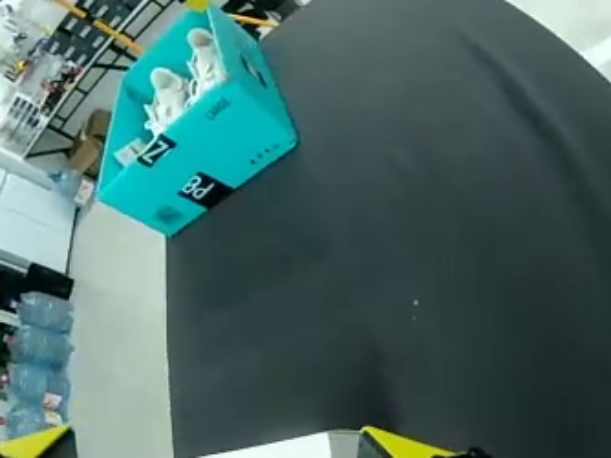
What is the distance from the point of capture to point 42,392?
1872 mm

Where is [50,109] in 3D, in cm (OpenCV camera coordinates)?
(-204.4, -112.5, 263.3)

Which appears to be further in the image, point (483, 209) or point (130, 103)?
point (130, 103)

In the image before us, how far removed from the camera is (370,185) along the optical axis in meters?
0.46

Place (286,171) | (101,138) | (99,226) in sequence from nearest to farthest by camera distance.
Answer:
(286,171) < (99,226) < (101,138)

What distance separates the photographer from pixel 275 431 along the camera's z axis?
37.9 cm

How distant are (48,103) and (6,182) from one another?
782 millimetres

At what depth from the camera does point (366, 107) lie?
0.52 m

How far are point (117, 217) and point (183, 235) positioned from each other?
222.7 centimetres

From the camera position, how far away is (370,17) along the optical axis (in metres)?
0.61

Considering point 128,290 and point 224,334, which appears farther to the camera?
point 128,290

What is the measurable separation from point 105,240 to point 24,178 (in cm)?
118.2

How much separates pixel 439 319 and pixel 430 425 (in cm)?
9.8

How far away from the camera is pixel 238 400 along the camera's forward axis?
425mm

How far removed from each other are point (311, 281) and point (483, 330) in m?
0.21

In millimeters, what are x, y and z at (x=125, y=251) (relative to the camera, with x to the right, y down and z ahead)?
(-1143, 125, 2271)

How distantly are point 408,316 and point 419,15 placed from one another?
0.47 m

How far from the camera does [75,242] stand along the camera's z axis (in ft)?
9.43

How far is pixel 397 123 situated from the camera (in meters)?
0.48

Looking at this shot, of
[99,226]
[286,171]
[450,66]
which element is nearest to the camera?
[450,66]

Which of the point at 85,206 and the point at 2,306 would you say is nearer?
the point at 2,306

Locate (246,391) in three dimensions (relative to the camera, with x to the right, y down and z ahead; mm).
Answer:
(-66, 191, 425)

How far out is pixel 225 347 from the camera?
18.65 inches
